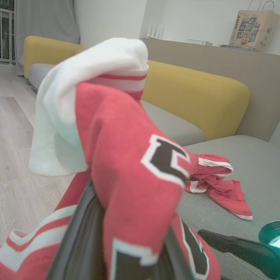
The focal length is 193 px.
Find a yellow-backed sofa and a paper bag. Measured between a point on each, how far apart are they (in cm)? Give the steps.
Yellow-backed sofa: pixel (188, 91), depth: about 136.6 cm
Paper bag: pixel (254, 23), depth: about 140.1 cm
Offset across the image: about 73.6 cm
Depth offset = 140.1 - 136.6 = 3.5 cm
Distance = sqrt(offset across the image^2 + depth offset^2) = sqrt(73.6^2 + 3.5^2) = 73.7 cm
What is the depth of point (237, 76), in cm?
136.6
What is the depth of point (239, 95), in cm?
119.6
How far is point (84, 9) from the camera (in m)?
3.11
